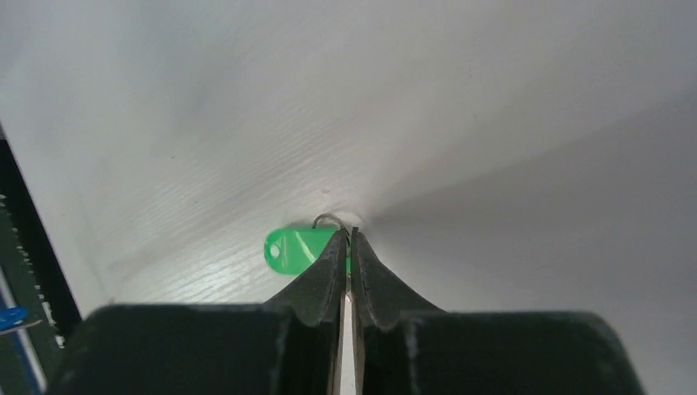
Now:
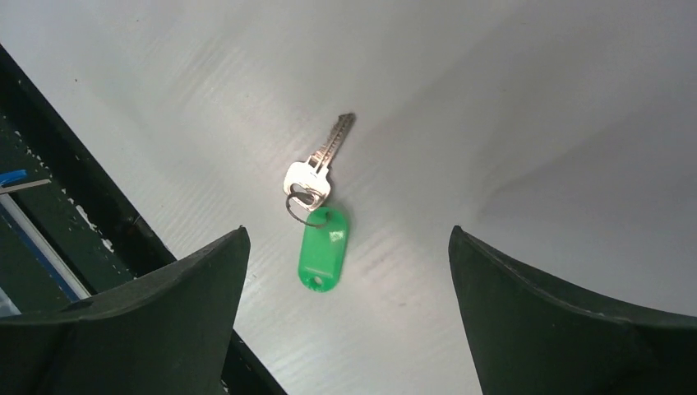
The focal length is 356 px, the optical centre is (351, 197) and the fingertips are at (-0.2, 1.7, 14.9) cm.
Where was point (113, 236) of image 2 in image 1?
[66, 332]
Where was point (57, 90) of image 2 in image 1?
[51, 218]
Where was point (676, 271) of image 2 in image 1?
out of view
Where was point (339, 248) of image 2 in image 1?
out of view
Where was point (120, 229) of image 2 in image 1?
[73, 325]
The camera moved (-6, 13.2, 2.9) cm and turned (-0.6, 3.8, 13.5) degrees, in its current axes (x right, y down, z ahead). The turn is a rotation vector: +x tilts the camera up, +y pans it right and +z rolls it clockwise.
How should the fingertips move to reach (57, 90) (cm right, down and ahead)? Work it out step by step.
Same point in image 1: (51, 218)
Lens distortion: small
Without the rotation = (51, 218) rotated by (0.6, -3.8, -13.5) degrees = (23, 292)
Disparity in y = 292 - 90 = 202 px
Pixels from centre = 292 - 197 = 95 px
Depth = (focal length * move down - pixels from centre * move ahead) / disparity = (356 * 13.2 - 95 * 2.9) / 202 = (4699.2 - 275.5) / 202 = 4423.7 / 202 = 21.9 cm
Right of the camera: about -18.4 cm
Down from the camera: about -6.7 cm
From the fingertips = (right, down, depth) - fingertips = (-18.4, -6.7, 21.9) - (-0.2, 1.7, 14.9) = (-18.2, -8.4, 7.0) cm
Between the fingers? no
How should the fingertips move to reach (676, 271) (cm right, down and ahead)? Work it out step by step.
Same point in image 1: out of view, so can't triangulate
Estimated depth: about 14.1 cm
Right of the camera: about 13.1 cm
Down from the camera: about 3.0 cm
From the fingertips = (right, down, depth) - fingertips = (13.1, 3.0, 14.1) - (-0.2, 1.7, 14.9) = (13.3, 1.3, -0.8) cm
Between the fingers? no
